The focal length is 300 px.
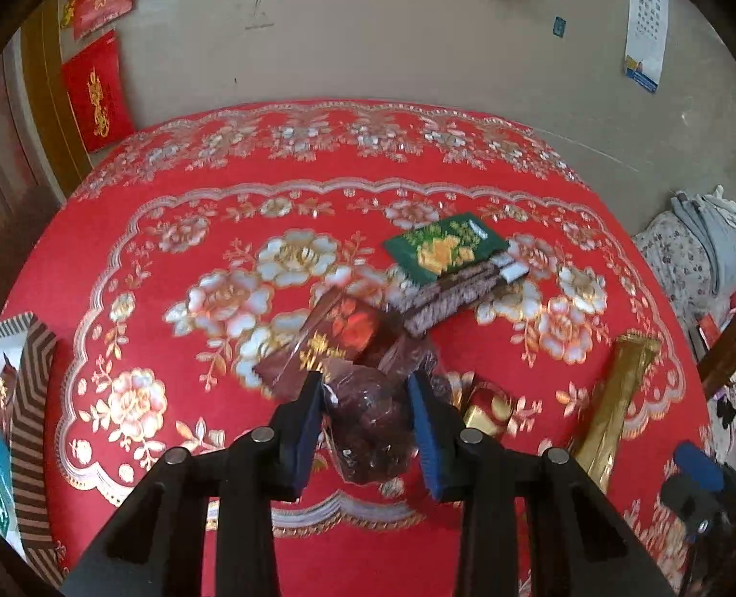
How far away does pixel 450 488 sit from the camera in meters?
0.061

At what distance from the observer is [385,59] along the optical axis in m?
0.398

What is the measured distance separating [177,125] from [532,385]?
2.019 feet

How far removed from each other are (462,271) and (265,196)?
0.604 ft

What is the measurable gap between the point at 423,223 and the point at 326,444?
18.8cm

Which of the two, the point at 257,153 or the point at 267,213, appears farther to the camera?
the point at 257,153

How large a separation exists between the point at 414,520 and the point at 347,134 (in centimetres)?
40.0

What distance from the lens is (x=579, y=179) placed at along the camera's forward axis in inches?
14.56

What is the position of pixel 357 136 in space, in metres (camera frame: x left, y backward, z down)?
(0.013, -0.339, -0.207)

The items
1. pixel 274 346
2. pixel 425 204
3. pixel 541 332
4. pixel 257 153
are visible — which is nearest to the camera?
pixel 274 346

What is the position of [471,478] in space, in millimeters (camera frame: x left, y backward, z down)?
(-27, -62, 46)

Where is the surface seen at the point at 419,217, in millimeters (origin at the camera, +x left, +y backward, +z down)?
(-45, -248, -70)

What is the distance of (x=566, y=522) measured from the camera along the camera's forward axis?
0.040m

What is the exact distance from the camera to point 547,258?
23.7 centimetres

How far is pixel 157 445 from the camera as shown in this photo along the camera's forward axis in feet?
0.395

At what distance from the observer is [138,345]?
0.153m

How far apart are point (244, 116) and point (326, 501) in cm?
50.9

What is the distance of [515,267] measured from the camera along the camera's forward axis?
0.210 metres

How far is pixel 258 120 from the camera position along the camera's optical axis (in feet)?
1.208

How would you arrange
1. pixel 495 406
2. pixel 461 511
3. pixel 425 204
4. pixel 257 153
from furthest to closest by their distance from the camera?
pixel 257 153 > pixel 425 204 > pixel 495 406 > pixel 461 511

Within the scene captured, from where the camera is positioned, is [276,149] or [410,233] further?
[276,149]

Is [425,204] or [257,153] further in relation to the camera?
[257,153]

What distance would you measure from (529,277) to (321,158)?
0.800 feet
